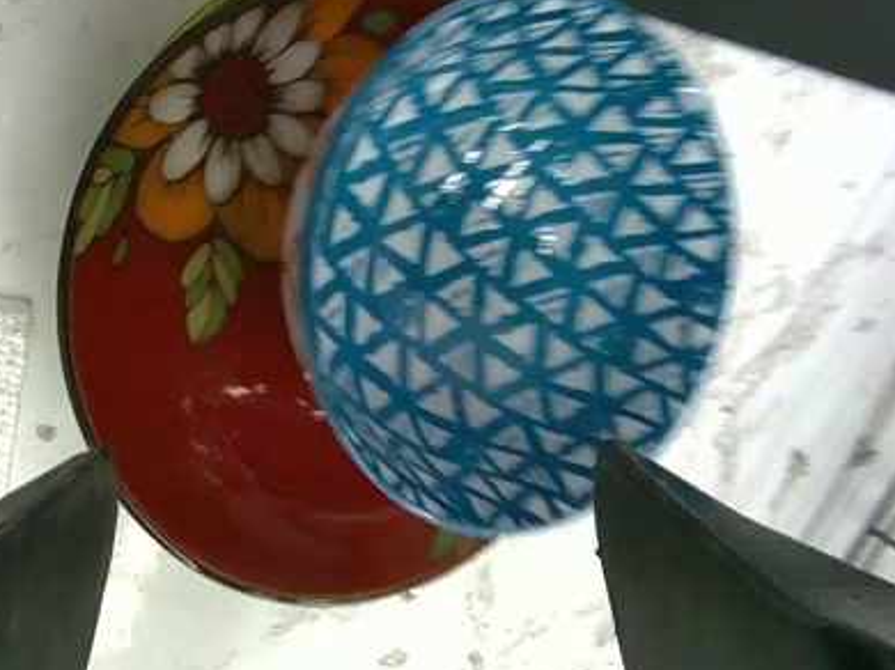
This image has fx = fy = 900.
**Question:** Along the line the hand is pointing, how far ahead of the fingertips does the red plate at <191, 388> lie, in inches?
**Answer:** About 2.1 in.

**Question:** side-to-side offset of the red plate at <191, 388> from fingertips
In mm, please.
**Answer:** 40 mm left.

